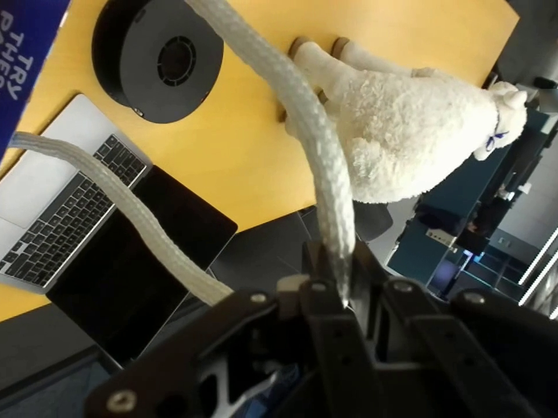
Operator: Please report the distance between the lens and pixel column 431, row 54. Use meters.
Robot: 1.645 metres
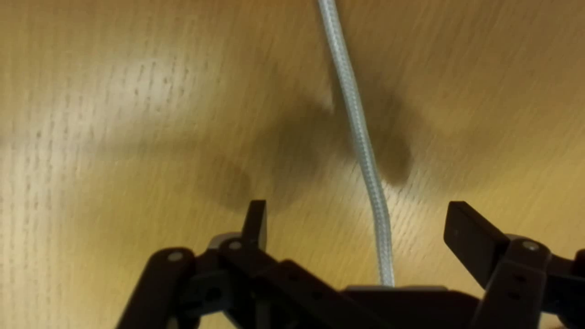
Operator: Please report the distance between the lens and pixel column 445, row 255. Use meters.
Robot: 0.205 metres
